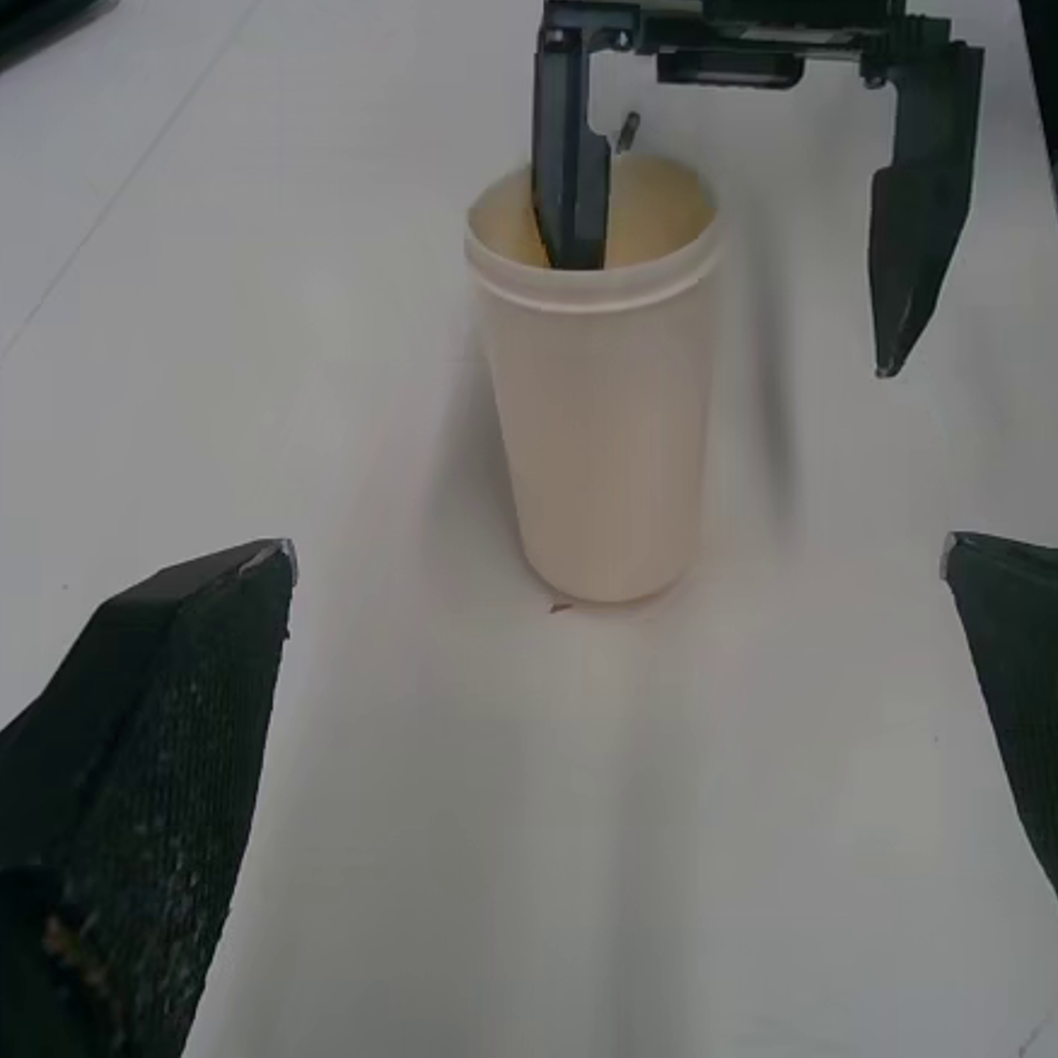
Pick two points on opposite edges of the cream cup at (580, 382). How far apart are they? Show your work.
Physical size ≈ 5.2 cm
Endpoints: (493, 390), (712, 372)
Size in the image = √((712 − 493)² + (390 − 372)²) = 220 px
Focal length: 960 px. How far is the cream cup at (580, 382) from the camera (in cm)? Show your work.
Depth = focal length × physical size / size in the image = 960 × 5.2 / 220 = 22.7 cm
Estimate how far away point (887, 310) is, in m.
0.237
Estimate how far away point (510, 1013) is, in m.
0.208
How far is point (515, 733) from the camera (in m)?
0.249
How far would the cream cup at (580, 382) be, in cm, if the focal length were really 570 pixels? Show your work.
Depth = focal length × physical size / size in the image = 570 × 5.2 / 220 = 13.5 cm
